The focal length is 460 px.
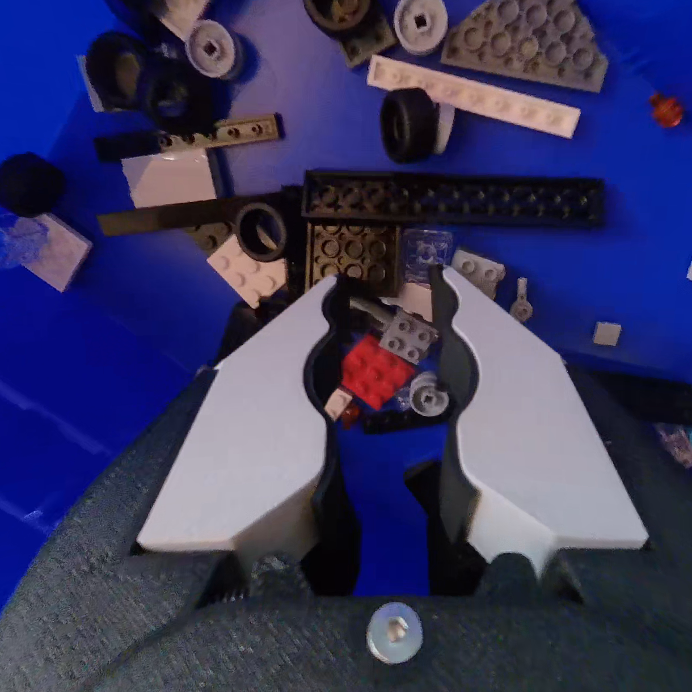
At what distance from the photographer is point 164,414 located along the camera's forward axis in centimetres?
8.8

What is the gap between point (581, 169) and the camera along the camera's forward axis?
137mm

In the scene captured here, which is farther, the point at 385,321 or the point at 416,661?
the point at 385,321

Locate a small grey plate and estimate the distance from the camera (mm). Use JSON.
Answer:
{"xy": [409, 334], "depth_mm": 163}

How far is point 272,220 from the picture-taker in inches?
6.40

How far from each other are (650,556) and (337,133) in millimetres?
140

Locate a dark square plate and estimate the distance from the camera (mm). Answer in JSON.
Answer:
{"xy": [353, 251], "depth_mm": 156}

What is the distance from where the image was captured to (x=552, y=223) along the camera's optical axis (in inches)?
5.41

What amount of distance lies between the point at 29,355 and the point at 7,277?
0.118 ft

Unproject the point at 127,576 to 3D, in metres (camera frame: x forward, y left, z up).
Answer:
(0.064, 0.028, -0.030)

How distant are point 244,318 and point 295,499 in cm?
11.0

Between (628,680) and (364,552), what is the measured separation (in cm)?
15.3

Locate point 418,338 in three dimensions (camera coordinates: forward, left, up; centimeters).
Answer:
(16.2, -2.7, 0.3)

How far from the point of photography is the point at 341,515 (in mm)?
189

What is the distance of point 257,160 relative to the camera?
157 millimetres

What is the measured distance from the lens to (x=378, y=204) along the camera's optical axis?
0.482ft

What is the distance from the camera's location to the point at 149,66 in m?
0.14

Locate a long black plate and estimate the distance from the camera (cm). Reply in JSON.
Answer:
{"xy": [456, 201], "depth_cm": 14.3}

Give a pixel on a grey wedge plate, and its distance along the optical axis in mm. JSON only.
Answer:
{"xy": [527, 36], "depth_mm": 122}
